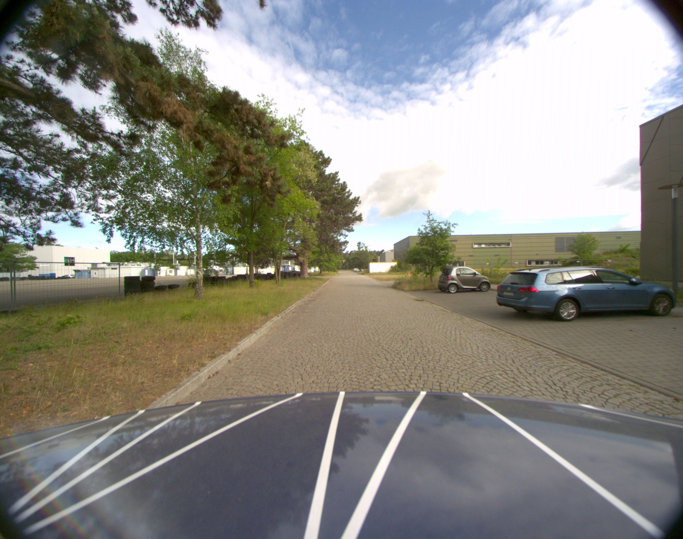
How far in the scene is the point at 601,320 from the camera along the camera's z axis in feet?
23.0

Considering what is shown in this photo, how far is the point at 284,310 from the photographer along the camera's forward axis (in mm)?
9194

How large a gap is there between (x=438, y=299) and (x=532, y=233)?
75.2m

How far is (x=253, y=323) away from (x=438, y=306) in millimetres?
7847

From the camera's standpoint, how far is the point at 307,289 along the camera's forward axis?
1697 centimetres

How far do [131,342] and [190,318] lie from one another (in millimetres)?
1530

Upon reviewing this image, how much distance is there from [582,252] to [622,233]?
105ft

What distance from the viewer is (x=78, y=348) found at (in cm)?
419

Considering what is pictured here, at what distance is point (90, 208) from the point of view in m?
7.19

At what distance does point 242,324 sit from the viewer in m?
6.31

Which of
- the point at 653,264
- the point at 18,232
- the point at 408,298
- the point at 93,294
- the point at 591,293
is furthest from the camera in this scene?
the point at 93,294

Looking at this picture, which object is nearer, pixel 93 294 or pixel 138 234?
pixel 138 234

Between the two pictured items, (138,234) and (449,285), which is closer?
(138,234)

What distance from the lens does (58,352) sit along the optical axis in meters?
4.09

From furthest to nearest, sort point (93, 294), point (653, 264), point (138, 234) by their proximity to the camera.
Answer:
point (93, 294) → point (653, 264) → point (138, 234)

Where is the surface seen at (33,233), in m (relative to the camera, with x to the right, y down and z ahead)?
(-9.33, -1.16, 7.22)

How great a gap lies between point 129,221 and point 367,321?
979 cm

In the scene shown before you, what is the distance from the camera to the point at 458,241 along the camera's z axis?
2704 inches

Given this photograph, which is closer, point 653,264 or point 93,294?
point 653,264

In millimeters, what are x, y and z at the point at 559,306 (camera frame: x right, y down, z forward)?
(5842, 923, 6455)

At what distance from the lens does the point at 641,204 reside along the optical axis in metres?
15.2

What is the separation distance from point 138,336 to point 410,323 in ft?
22.3

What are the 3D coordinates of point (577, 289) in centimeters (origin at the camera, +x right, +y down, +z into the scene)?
(645, 48, 659)
